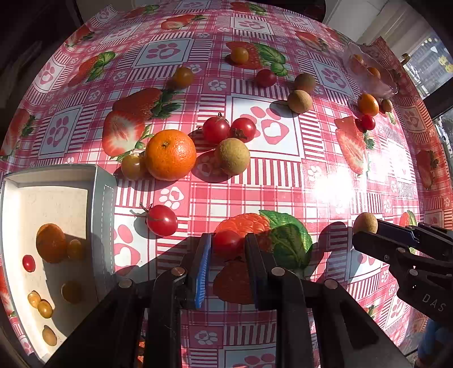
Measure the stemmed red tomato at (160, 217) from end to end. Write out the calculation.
True span ≈ 2.3 cm
Endpoints: (156, 205), (166, 236)
Span in the image = sqrt((166 - 156)^2 + (236 - 205)^2) = 33 px
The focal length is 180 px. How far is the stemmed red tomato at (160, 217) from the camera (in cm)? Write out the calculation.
Depth = focal length * true span / span in the image = 180 * 2.3 / 33 = 12.5 cm
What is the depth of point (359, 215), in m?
0.124
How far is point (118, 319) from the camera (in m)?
0.044
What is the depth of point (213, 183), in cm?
14.2
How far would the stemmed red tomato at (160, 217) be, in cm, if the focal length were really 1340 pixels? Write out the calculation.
Depth = focal length * true span / span in the image = 1340 * 2.3 / 33 = 93.4 cm
